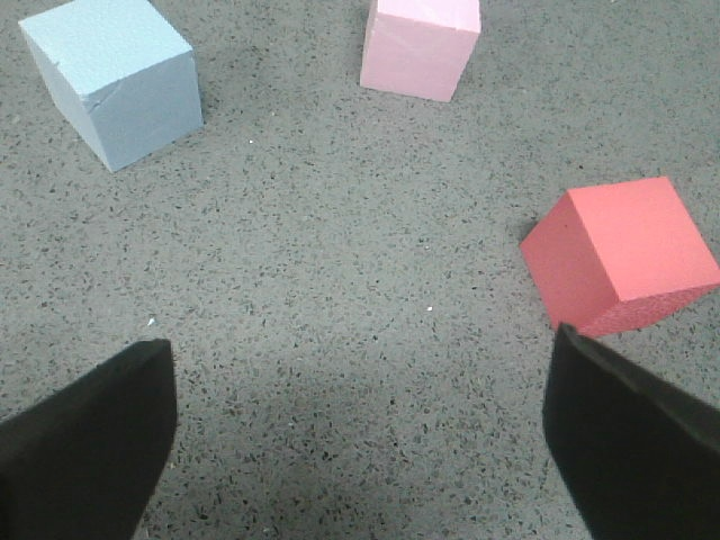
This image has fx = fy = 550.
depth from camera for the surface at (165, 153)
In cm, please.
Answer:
around 31.9 centimeters
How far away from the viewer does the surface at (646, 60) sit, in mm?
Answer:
around 426 millimeters
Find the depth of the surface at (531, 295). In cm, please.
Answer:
around 31.2 centimeters
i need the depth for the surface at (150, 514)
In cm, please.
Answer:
around 23.2 centimeters
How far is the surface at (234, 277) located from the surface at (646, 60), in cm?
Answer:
around 35.3 centimeters
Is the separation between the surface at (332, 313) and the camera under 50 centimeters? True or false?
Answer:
true
